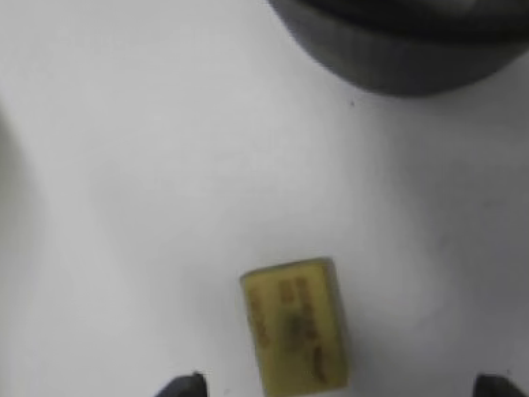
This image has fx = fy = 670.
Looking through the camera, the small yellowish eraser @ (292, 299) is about 16.6 centimetres away.
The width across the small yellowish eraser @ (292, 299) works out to 2.2 centimetres.
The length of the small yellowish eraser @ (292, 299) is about 3.3 centimetres.
